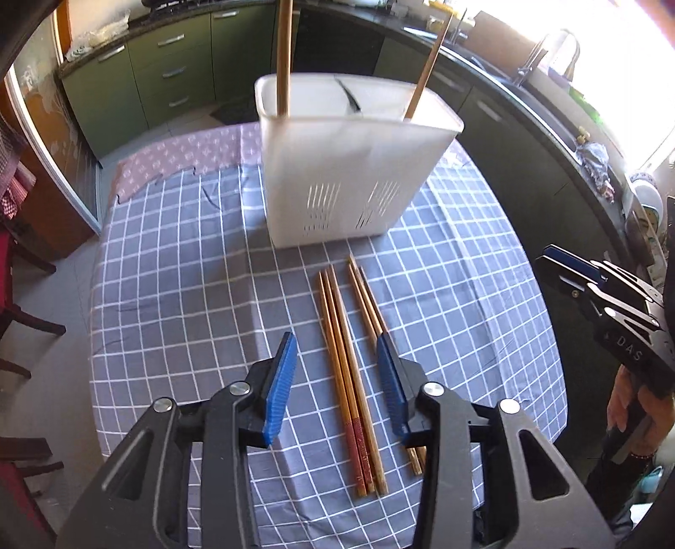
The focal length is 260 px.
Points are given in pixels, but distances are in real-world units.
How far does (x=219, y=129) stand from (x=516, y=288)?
0.495 metres

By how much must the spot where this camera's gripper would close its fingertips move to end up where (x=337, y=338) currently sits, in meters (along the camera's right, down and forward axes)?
(0.002, 0.022, 0.103)

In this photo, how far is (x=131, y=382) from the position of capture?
0.584ft

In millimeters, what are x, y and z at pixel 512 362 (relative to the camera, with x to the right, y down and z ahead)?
(222, 108, 258)

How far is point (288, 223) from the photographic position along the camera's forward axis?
220 millimetres

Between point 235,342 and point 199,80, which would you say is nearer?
point 235,342

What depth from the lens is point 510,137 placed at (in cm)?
55.7

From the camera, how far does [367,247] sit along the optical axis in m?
0.281

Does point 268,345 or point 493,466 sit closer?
point 493,466

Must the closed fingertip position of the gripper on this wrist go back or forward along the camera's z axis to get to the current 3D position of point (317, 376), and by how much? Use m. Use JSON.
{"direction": "forward", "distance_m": 0.089}

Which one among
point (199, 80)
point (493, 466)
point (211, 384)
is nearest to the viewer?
point (493, 466)

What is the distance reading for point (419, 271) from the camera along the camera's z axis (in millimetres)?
281

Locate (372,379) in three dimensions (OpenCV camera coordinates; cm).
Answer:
(3.5, 9.5, 22.7)

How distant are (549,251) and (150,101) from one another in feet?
5.837

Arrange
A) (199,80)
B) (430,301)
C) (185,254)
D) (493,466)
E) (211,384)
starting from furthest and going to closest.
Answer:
(199,80), (430,301), (185,254), (211,384), (493,466)

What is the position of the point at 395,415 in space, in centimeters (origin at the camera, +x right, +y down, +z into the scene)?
(1.9, 4.5, 7.3)

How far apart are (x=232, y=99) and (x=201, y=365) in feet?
5.951

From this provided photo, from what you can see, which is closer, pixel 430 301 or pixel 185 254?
pixel 185 254

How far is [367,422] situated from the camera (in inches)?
8.11

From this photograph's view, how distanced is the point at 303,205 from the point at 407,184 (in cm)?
8.9

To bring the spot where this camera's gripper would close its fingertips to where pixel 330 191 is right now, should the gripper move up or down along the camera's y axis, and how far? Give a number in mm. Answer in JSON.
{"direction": "up", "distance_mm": 100}

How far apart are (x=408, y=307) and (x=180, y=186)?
0.308m

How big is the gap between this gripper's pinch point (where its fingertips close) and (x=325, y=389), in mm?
108

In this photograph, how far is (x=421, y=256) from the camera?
0.290 metres

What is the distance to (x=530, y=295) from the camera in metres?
0.306

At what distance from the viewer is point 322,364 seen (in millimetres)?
224

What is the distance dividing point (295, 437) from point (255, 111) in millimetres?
1745
